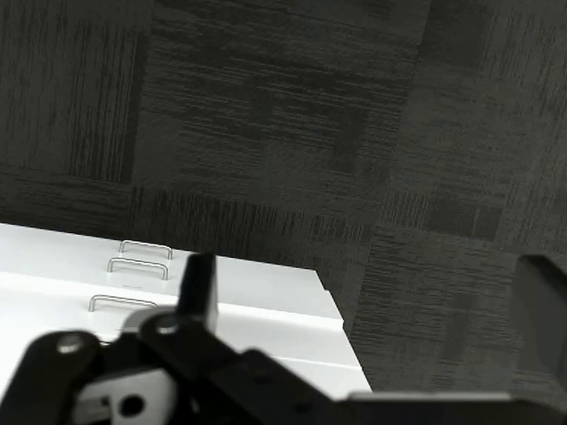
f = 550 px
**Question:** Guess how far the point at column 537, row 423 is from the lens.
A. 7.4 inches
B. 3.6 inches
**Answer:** B.

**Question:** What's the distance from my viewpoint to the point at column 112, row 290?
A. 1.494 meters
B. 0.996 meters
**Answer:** B.

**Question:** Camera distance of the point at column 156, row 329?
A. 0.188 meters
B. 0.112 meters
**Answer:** B.

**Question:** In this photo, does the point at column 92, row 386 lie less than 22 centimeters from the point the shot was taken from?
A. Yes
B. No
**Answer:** A.

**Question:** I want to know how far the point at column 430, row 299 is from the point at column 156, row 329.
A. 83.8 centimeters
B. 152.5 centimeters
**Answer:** B.

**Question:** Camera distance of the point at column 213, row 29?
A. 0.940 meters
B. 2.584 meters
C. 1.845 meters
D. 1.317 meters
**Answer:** D.

